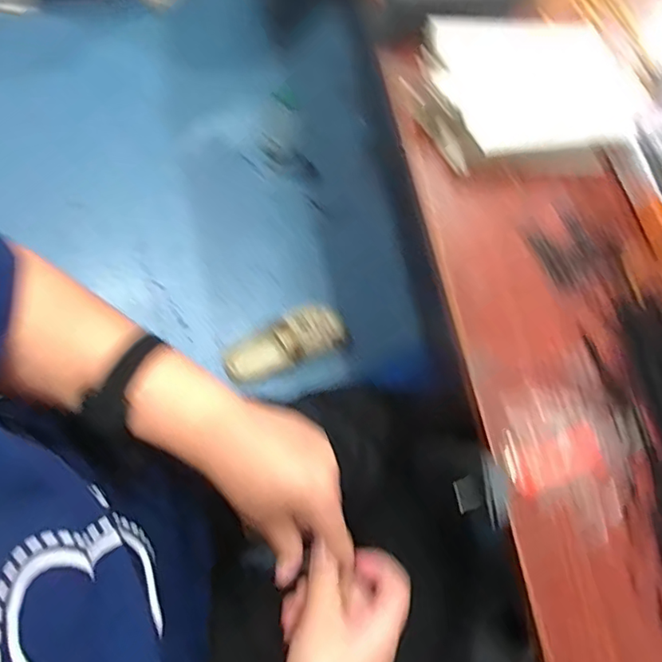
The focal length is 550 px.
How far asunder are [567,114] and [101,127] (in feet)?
3.832

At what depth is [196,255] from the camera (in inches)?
51.88

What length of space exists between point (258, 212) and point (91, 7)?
0.582 meters

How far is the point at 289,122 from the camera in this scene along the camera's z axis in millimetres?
1243

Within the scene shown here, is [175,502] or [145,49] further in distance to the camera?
[145,49]

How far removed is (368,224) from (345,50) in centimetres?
38.7

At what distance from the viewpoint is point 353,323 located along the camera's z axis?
135.7cm

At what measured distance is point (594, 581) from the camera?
373 mm

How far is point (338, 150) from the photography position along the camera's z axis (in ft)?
4.093

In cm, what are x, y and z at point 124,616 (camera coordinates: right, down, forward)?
(-10.9, 14.9, 29.0)

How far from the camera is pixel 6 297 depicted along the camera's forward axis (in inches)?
12.54

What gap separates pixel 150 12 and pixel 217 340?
2.520 feet

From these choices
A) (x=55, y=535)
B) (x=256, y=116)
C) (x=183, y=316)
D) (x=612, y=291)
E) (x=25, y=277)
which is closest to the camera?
(x=55, y=535)

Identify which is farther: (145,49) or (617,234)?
(145,49)

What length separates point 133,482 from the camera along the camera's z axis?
455 millimetres

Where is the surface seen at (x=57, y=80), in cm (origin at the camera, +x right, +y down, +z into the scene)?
(-64.5, -58.8, 123.4)

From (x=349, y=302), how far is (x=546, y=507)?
1.003m

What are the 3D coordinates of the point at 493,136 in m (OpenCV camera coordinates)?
(0.112, -0.135, 0.378)

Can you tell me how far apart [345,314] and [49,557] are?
44.43 inches

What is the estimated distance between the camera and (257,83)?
4.022ft

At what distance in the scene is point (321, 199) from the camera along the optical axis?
129.0 cm

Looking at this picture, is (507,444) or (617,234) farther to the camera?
(617,234)

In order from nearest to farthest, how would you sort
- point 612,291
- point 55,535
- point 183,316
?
point 55,535
point 612,291
point 183,316
